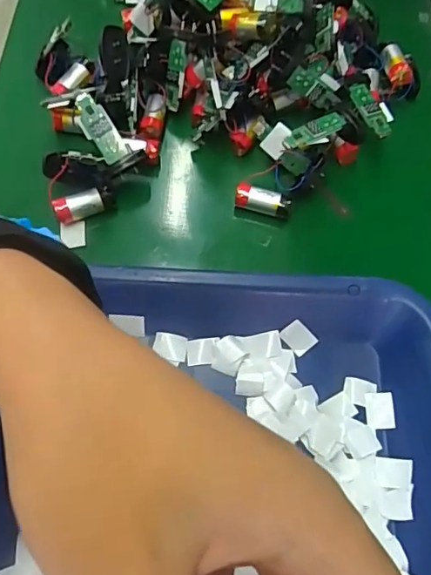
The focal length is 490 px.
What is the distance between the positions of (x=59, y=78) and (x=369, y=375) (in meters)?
0.292

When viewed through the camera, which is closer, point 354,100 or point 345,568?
point 345,568

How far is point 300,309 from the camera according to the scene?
28.6 cm

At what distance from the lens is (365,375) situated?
0.287m

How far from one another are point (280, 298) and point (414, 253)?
144 mm

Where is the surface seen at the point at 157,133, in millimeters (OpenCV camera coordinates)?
(-40, -105, 344)

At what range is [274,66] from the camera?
1.090 feet

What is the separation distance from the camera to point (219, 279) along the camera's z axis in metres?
0.278

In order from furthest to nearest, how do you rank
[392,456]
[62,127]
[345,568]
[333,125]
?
[62,127], [333,125], [392,456], [345,568]

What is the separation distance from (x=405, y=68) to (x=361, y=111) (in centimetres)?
5.4

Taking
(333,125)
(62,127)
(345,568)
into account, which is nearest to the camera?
(345,568)

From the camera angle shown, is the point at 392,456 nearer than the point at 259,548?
No

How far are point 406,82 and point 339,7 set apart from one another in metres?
0.073

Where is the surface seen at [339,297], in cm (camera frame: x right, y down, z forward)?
(7.1, 0.6, 28.1)

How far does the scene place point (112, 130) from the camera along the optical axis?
12.29 inches

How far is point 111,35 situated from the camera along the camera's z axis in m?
0.326

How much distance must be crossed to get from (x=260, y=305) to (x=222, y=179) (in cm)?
11.1

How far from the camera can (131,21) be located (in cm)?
38.0

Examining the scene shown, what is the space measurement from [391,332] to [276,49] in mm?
198

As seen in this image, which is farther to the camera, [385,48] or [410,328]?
[385,48]

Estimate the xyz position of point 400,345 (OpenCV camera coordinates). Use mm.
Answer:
(106, 33, 278)

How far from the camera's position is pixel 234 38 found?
342 mm

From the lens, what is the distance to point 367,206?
359mm
